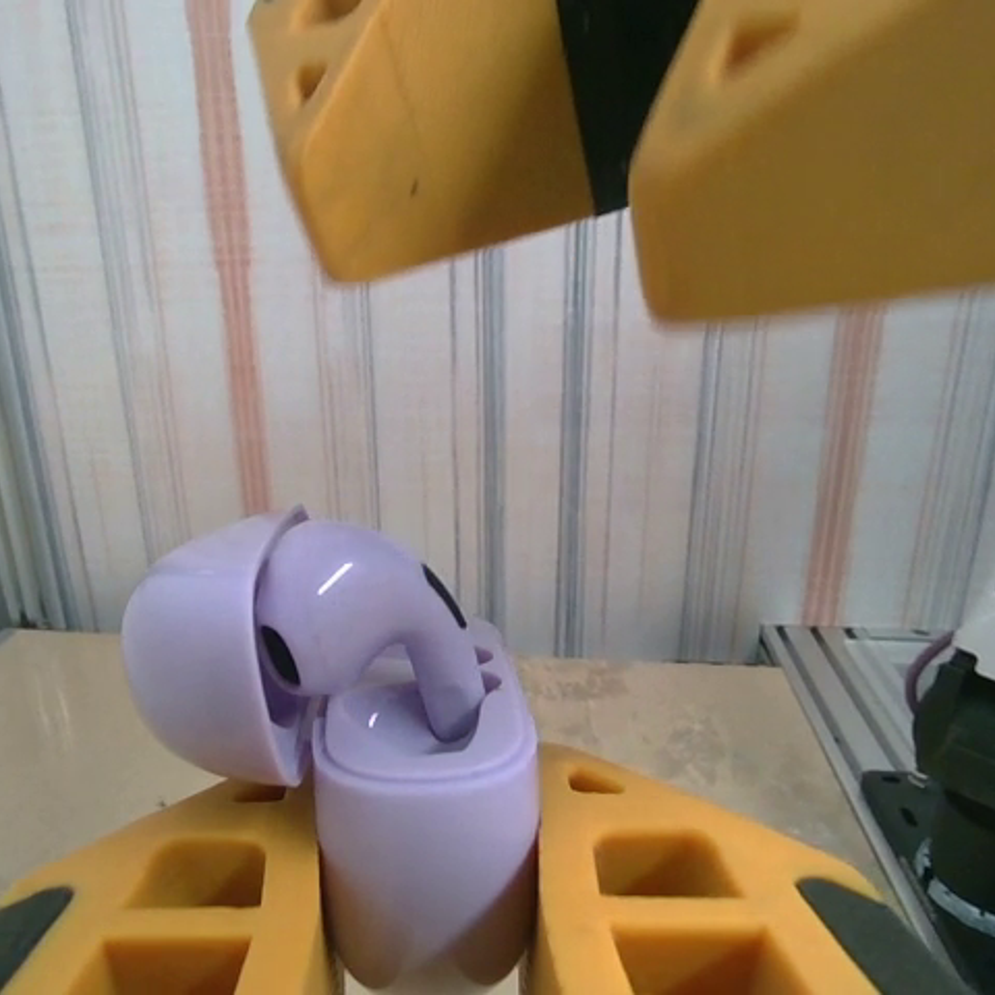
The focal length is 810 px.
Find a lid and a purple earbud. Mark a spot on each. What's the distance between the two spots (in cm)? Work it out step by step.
Lid: at (204, 689), depth ≈ 6.8 cm
Purple earbud: at (340, 595), depth ≈ 6.8 cm
Gap in the image plane ≈ 1.4 cm
Depth gap = 6.8 - 6.8 = 0.0 cm
Total distance = √(gap in the image plane² + depth gap²) = √(1.4² + 0.0²) = 1.4 cm
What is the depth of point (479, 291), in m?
0.687
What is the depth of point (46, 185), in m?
0.709
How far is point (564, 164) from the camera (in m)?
0.121
